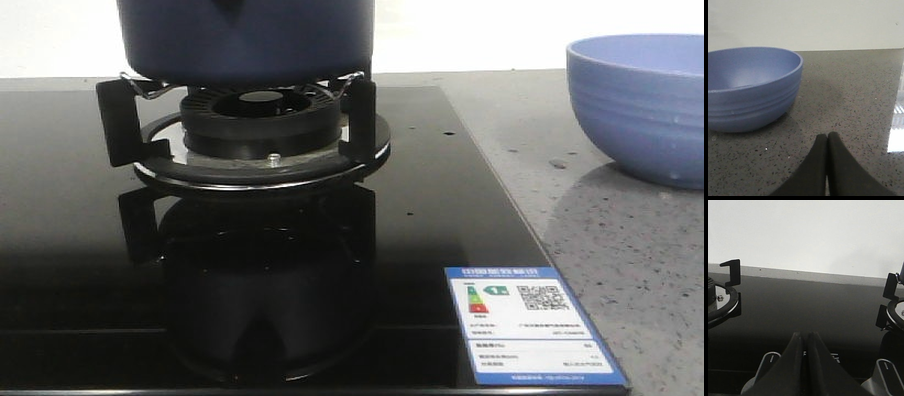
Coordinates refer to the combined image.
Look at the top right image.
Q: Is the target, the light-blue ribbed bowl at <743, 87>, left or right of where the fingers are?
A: Left.
